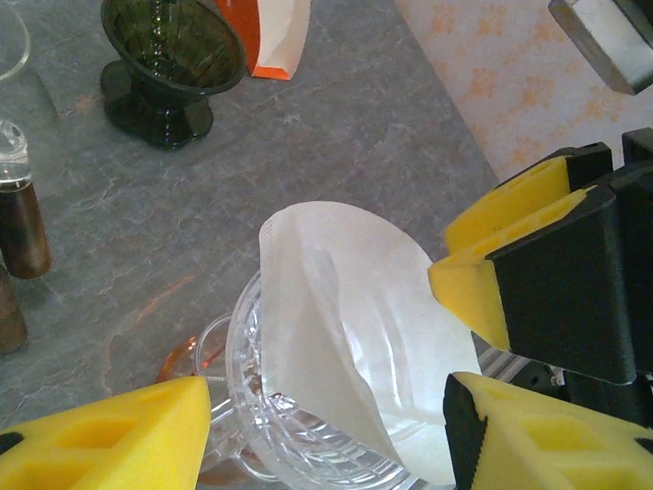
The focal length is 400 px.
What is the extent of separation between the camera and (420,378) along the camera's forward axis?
0.166 metres

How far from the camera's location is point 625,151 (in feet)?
0.504

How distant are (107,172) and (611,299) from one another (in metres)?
0.333

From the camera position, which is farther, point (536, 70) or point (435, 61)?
point (435, 61)

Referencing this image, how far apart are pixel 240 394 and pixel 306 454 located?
35 mm

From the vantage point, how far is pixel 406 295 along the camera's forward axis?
0.175m

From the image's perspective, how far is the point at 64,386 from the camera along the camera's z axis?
249 mm

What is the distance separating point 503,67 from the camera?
2.165 ft

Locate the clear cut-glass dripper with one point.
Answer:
[267, 408]

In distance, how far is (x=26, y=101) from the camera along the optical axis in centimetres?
30.5

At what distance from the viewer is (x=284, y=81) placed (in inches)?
18.52

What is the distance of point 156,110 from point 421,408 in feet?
1.045

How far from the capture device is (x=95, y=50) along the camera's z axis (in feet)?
1.162

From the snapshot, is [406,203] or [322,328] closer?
[322,328]

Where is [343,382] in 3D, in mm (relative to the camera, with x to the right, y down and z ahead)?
(7, 46, 136)

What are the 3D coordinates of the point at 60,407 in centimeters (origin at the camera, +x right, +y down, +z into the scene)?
(-16.0, 9.9, 24.4)

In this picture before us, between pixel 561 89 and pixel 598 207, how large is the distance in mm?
617

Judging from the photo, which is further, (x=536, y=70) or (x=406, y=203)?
(x=536, y=70)
